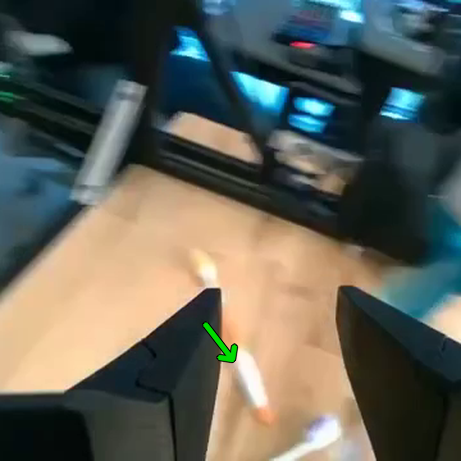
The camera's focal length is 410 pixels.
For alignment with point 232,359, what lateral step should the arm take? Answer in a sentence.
Lining my fingers up with point 232,359 takes a sideways move of 2.4 cm to the left.

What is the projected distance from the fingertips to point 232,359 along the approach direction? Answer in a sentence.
Along the tool axis, point 232,359 sits beyond the tool tip by 21.2 cm.

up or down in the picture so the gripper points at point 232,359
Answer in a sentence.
Per the wrist feed, pointing the jaws at point 232,359 needs a move down.

